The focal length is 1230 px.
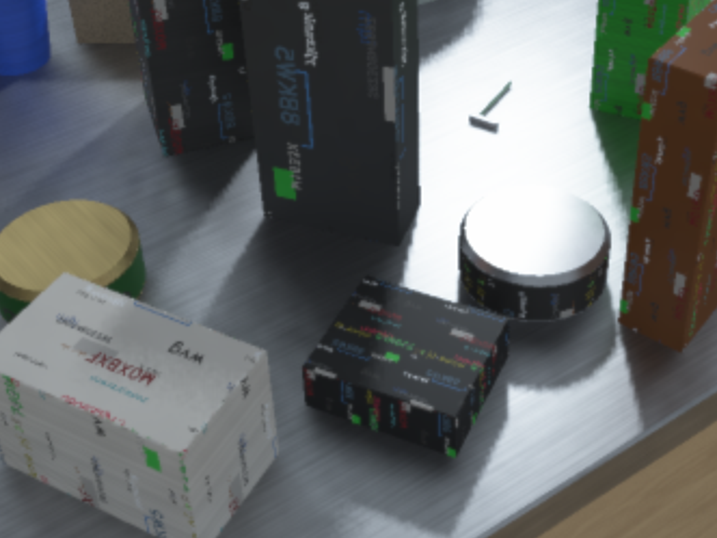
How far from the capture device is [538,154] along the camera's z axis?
2.597 feet

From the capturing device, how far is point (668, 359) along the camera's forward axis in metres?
0.656

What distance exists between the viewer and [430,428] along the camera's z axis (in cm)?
60.8

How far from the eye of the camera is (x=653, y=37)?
76.9 cm

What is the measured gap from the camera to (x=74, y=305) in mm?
599

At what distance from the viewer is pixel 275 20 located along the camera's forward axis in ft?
2.142

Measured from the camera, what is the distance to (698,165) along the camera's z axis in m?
0.577

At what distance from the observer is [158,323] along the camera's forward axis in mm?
587

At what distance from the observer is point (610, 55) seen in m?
0.791

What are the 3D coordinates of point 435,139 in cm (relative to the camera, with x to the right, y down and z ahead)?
(5.1, -8.6, 80.8)
